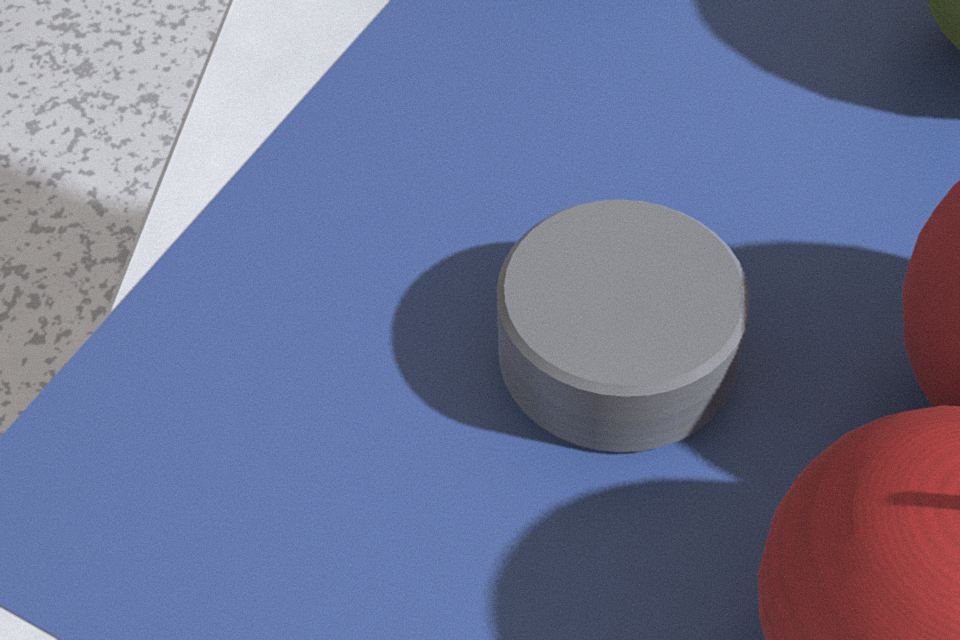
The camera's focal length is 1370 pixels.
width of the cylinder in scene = 4.7 cm
